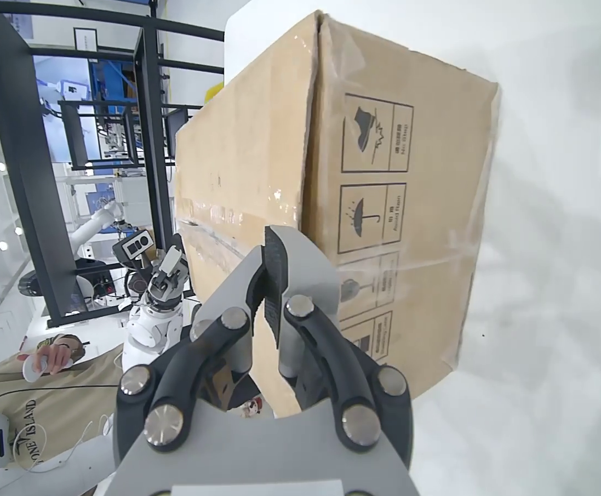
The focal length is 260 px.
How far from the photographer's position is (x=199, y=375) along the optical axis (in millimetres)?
66

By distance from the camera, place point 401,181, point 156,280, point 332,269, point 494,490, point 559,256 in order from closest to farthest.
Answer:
point 332,269, point 401,181, point 559,256, point 494,490, point 156,280

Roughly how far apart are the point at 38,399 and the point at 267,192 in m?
1.03

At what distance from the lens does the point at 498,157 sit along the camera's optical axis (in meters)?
0.19

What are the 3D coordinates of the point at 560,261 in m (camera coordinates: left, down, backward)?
(-0.167, 0.009, -0.175)

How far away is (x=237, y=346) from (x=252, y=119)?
0.377ft

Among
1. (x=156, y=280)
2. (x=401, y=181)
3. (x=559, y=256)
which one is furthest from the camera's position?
(x=156, y=280)

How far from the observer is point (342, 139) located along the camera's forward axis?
111 millimetres

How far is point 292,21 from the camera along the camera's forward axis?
348mm

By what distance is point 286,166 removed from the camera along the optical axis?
118mm

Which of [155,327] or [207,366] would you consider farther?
[155,327]

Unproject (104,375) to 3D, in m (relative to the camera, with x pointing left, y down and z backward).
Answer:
(0.598, 0.395, -0.767)

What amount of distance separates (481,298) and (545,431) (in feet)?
0.34

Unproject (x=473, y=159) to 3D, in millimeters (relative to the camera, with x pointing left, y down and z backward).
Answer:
(-117, -60, -183)

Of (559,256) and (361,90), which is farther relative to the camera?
(559,256)

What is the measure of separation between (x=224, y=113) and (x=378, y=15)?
197 millimetres

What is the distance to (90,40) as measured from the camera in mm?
2107

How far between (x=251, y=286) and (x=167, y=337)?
0.52 meters

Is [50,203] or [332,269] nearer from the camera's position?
[332,269]

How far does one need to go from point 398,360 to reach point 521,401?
108 millimetres

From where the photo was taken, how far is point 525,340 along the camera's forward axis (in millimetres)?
203

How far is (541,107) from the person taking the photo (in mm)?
163

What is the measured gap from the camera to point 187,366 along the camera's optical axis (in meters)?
0.07
